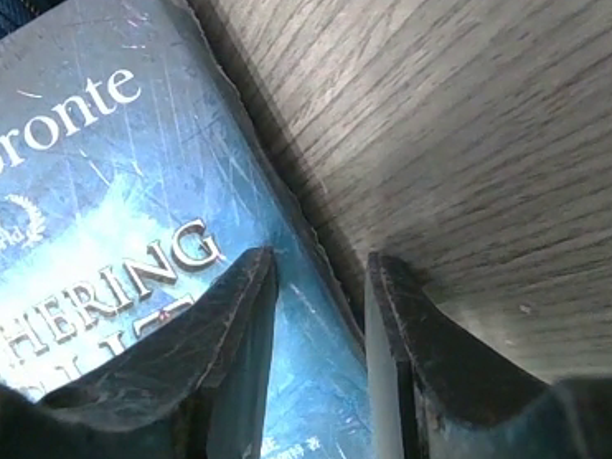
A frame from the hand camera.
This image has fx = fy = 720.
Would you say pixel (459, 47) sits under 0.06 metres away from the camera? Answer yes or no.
no
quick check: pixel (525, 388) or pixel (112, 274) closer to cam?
pixel (525, 388)
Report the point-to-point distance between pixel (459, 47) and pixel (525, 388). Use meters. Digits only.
0.048
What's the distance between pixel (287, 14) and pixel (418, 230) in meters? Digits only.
0.048
